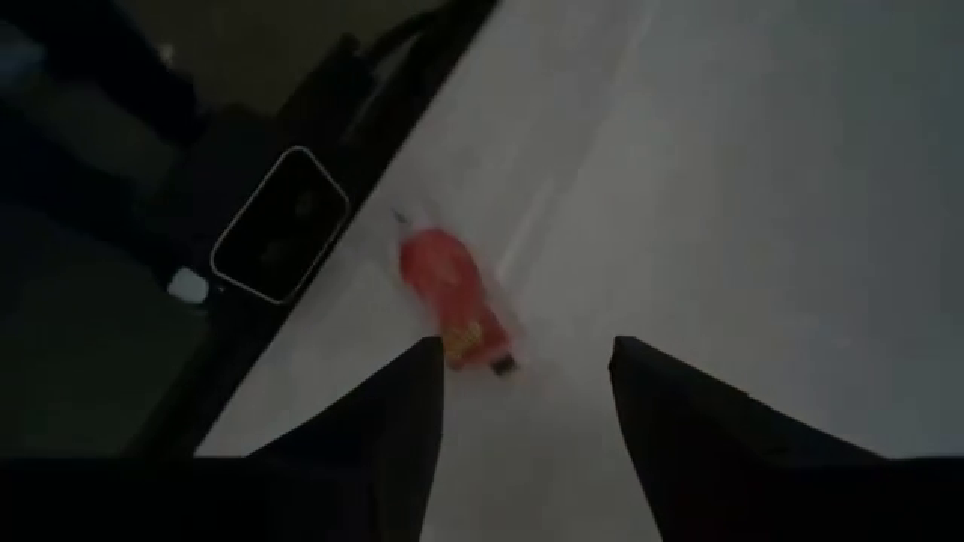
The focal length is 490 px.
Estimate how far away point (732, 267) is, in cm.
16.6
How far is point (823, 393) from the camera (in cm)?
15.5
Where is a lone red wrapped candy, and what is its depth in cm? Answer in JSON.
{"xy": [451, 301], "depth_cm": 15.7}
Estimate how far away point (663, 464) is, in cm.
8.1
